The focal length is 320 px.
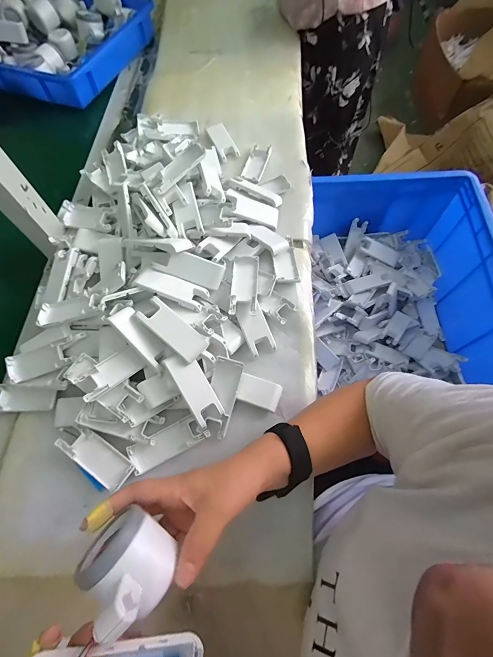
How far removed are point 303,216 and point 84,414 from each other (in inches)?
18.59

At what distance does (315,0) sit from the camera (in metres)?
0.720

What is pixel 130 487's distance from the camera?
27.1cm

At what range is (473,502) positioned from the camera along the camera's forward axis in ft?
0.680

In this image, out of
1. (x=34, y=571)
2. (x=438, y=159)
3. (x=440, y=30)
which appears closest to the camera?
(x=34, y=571)

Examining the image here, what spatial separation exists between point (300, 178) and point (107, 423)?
1.755 feet

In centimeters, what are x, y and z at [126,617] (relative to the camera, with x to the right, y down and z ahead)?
(-7.1, 17.1, 18.9)

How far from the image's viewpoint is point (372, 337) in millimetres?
716

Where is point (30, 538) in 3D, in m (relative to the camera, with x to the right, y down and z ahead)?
(-0.261, 0.253, 0.386)

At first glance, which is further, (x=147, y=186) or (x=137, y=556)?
(x=147, y=186)

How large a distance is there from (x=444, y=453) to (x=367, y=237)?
0.628 m

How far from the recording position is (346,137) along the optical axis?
100.7cm

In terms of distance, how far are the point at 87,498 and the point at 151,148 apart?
0.593 metres

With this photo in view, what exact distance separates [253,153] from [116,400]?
0.521 meters

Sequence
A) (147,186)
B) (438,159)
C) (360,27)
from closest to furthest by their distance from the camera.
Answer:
(147,186) < (360,27) < (438,159)

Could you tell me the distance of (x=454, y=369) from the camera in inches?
26.37

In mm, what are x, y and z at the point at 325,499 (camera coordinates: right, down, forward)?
(122, 267, 498)

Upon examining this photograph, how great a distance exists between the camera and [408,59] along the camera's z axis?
4.718 feet

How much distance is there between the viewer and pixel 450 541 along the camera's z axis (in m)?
0.208

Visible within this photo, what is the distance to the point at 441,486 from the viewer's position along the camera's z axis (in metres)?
0.231

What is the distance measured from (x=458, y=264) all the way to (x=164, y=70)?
80.2 cm

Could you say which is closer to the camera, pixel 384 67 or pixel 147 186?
pixel 147 186

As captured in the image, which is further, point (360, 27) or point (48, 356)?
point (360, 27)
